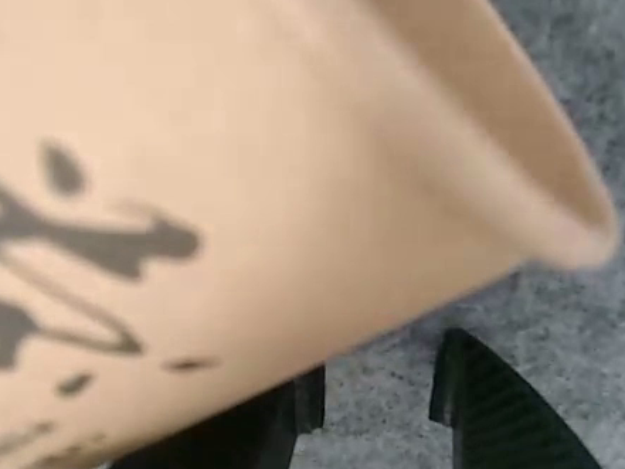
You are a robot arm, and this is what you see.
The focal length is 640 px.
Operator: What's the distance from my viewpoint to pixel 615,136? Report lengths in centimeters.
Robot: 10.6 centimeters
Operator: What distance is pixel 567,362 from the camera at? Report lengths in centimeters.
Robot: 12.3 centimeters
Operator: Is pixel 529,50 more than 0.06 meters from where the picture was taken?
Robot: Yes
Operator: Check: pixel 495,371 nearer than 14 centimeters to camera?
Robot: Yes
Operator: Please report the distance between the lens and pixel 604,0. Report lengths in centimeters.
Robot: 9.9 centimeters
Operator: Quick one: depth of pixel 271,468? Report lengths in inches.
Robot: 3.8 inches
